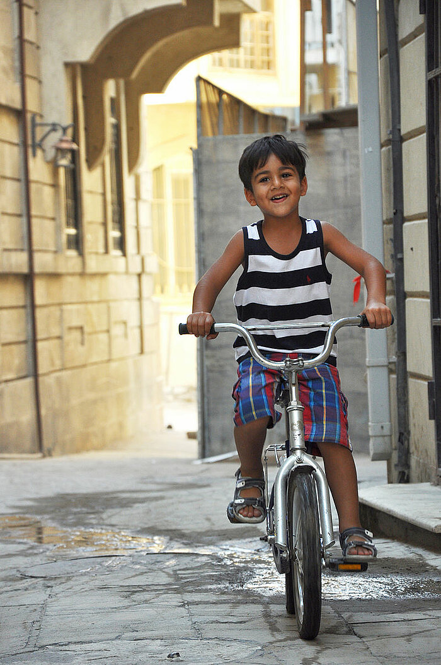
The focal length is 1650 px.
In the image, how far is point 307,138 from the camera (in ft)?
53.5

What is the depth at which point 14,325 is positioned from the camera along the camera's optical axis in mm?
20436

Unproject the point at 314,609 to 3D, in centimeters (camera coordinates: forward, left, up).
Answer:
(516, -29, -86)

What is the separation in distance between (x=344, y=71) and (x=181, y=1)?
3600 millimetres

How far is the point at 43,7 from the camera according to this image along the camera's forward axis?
72.2ft

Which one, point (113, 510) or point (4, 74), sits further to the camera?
point (4, 74)

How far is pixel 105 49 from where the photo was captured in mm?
23312

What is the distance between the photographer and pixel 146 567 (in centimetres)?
750

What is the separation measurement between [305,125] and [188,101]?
23891mm

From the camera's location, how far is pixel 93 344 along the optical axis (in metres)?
24.4

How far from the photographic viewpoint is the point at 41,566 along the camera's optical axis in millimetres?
7689

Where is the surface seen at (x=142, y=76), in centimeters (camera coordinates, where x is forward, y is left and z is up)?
(2698, 127, 419)

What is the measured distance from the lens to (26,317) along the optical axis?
68.7 feet

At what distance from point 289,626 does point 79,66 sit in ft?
58.4

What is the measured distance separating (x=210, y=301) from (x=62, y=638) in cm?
127

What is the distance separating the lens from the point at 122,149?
88.4 feet

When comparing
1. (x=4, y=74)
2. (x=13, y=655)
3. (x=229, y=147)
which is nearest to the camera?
(x=13, y=655)

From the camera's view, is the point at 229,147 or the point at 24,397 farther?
the point at 24,397

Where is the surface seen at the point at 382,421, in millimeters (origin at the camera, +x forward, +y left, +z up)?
(9602, -942, -516)

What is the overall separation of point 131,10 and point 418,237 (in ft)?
44.2

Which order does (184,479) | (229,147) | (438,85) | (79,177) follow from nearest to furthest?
(438,85), (184,479), (229,147), (79,177)

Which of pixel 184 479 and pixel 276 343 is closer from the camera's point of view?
pixel 276 343

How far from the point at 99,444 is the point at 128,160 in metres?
5.39
